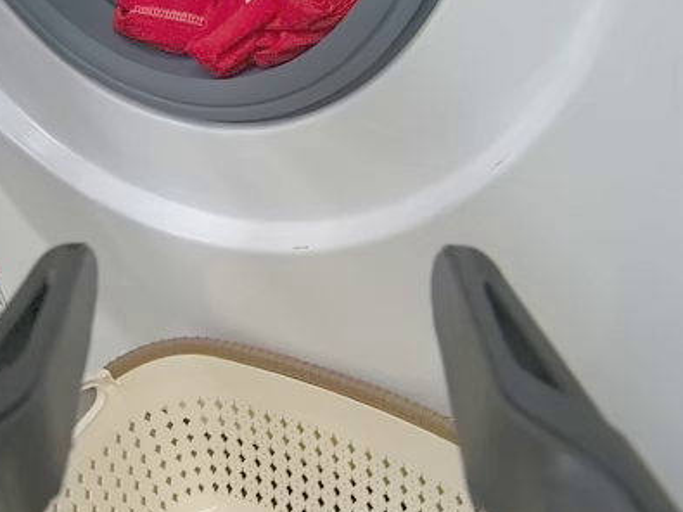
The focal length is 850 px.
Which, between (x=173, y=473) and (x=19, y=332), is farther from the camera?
(x=173, y=473)

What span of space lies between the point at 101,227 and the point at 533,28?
328 millimetres

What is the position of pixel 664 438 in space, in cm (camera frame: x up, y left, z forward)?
(-9.5, -16.7, 47.4)

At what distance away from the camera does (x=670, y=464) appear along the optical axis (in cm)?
48.3

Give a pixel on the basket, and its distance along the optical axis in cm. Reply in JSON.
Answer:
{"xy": [251, 365], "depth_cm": 57.6}

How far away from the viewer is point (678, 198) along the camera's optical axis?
1.260 feet

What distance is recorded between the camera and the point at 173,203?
554 millimetres

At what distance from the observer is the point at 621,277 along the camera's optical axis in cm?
42.2

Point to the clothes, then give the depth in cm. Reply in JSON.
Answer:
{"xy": [229, 4], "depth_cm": 51.2}

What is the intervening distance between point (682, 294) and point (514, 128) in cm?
10.8

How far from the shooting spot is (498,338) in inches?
3.66

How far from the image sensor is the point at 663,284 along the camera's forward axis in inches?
16.31

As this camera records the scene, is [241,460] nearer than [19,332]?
No

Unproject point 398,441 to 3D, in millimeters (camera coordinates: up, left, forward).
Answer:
(-116, -33, 547)

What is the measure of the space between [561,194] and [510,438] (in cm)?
33.6

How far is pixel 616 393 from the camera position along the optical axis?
468mm

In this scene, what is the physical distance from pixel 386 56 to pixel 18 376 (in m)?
0.362

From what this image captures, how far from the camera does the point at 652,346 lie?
439 mm
